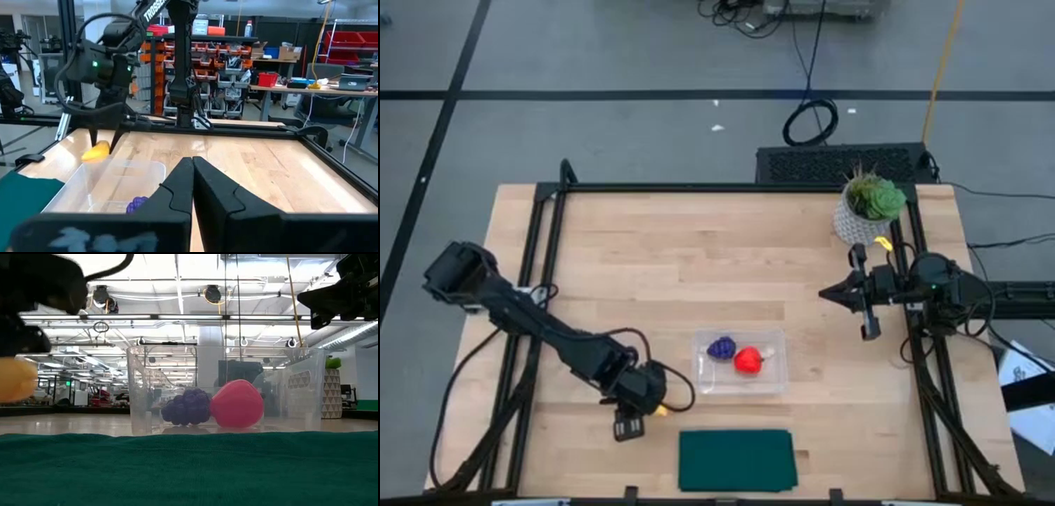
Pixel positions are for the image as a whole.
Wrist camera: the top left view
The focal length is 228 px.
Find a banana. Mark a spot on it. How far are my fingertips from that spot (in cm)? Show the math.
Where the fingertips would meet: pixel (191, 166), depth: about 10.9 cm
Banana: pixel (97, 152), depth: about 47.7 cm
Forward = object depth - fingertip depth = 47.7 - 10.9 = 36.8 cm
Right of the fingertips: about -16.2 cm
Down from the fingertips: about 3.4 cm
Straight-line distance = sqrt(forward^2 + right^2 + down^2) = sqrt(36.8^2 + (-16.2)^2 + 3.4^2) = 40.4 cm
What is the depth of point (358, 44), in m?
3.499
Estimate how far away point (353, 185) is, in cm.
47.0
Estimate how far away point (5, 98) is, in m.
0.721
